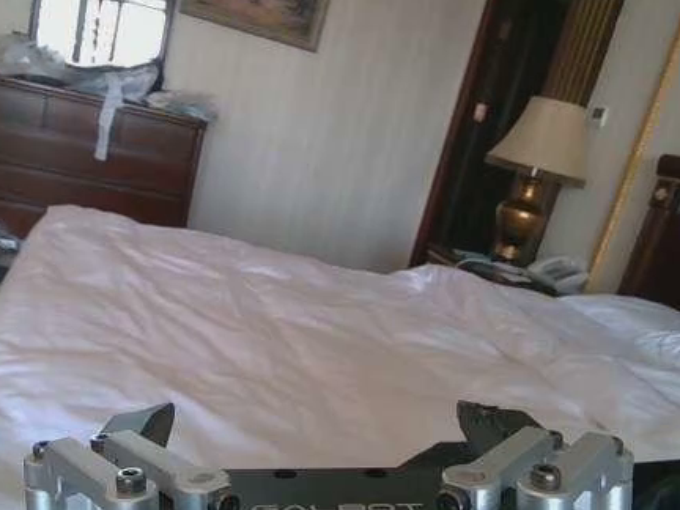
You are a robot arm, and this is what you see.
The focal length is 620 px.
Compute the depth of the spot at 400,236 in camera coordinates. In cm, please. Somewhere near 421.0 centimetres.
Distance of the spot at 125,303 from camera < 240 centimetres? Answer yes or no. yes
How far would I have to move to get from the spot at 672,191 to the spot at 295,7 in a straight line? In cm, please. roughly 224.5 centimetres
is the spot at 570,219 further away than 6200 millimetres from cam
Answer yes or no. no
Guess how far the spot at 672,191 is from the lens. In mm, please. Estimated at 2365 millimetres.
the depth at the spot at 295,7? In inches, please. Approximately 140.8 inches.
